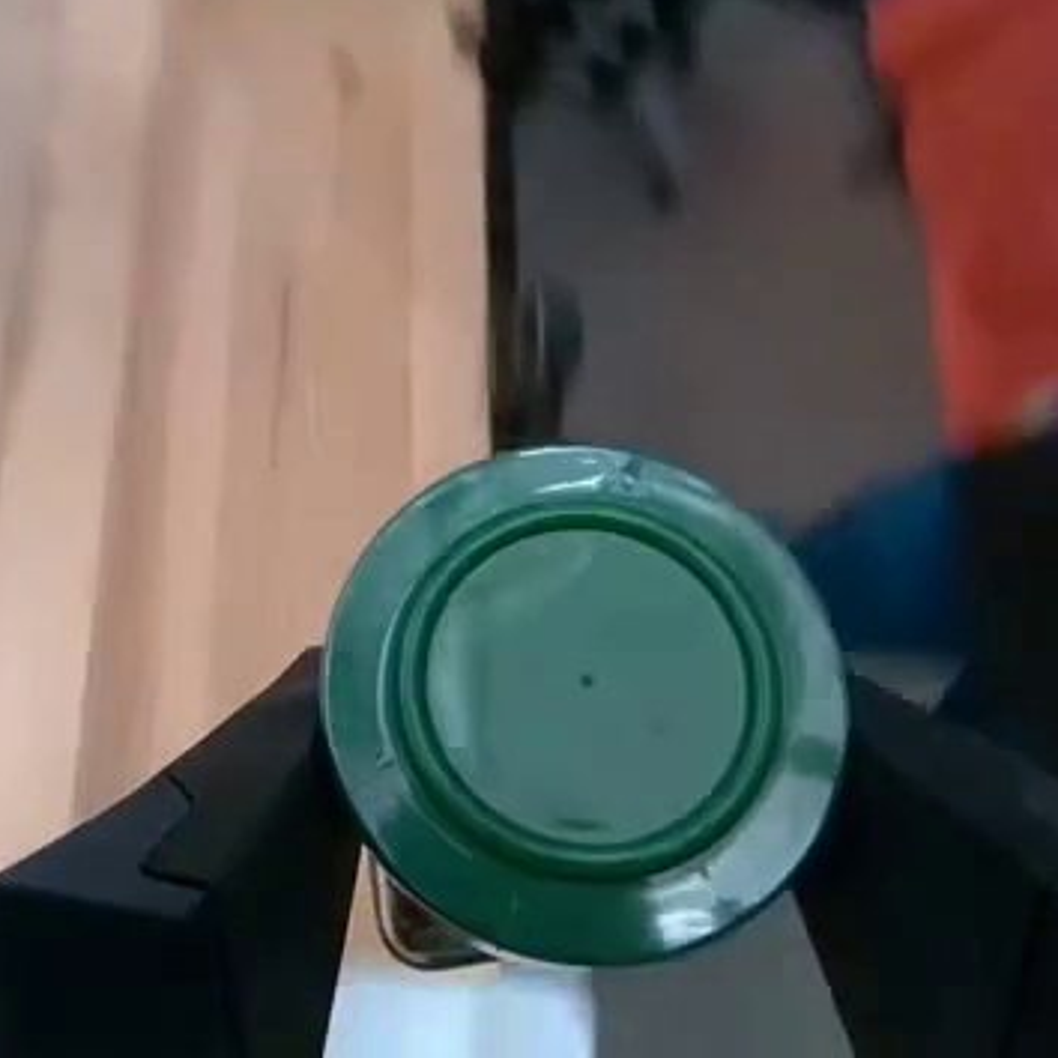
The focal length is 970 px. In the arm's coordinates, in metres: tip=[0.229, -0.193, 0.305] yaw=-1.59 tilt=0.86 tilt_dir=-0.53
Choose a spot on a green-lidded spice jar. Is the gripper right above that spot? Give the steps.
Green-lidded spice jar: at (584, 700)
Going straight down, the gripper lands at: (545, 699)
Offset right in the picture ≈ -0.014 m (measured parallel to the ground, though from here the point appears right of the landing spot)
Offset up in the picture ≈ -0.006 m
Picture right, in the arm's axes = (cos(yaw), sin(yaw)) = (cos(-1.59), sin(-1.59)) = (-0.019, -1.000)
Picture up, in the arm's axes = (-sin(yaw), cos(yaw)) = (1.000, -0.019)
Move = offset right × picture right + offset up × picture up = -0.014 × (-0.019, -1.000) + (-0.006) × (1.000, -0.019) = (-0.006, 0.014) m
New position = tip + move = (0.229, -0.193) + (-0.006, 0.014) = (0.223, -0.179) m
Distance to move = √((-0.006)² + 0.014²) = 0.015 m
Lined up (within 0.02 m)? 0.015 < 0.02, so yes
